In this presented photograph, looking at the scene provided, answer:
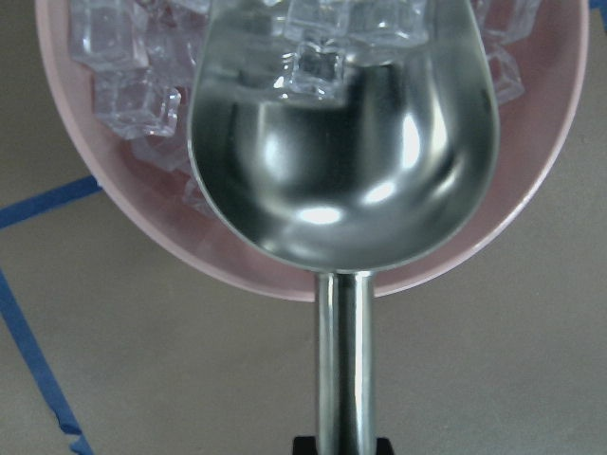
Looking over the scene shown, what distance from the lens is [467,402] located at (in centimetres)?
28.1

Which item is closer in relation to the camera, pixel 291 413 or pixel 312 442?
pixel 312 442

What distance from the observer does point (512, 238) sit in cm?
27.5

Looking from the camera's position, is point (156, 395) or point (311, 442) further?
point (156, 395)

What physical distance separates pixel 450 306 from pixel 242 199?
180mm

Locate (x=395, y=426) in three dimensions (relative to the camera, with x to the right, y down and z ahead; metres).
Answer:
(0.056, 0.125, 0.274)

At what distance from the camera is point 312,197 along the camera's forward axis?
150 millimetres

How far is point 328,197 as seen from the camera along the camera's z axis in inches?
5.91

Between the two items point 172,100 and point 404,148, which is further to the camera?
point 172,100

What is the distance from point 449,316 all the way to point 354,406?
16.8 cm

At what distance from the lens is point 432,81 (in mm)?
150

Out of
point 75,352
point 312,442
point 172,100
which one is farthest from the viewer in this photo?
point 75,352

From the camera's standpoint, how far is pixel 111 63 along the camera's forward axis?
0.528 ft

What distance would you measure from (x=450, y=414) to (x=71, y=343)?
231mm

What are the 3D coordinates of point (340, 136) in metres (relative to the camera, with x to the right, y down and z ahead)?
(0.012, -0.031, 0.153)

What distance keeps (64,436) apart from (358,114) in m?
0.236

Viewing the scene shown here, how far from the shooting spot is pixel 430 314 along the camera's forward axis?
27.1cm

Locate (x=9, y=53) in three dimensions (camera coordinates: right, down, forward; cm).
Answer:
(-15.0, -8.8, 22.2)

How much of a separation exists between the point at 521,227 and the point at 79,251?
261 millimetres

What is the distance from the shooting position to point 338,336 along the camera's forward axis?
126mm

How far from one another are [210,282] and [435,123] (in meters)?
0.154

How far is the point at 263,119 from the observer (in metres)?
0.151

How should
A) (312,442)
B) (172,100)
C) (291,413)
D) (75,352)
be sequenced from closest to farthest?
(312,442)
(172,100)
(75,352)
(291,413)
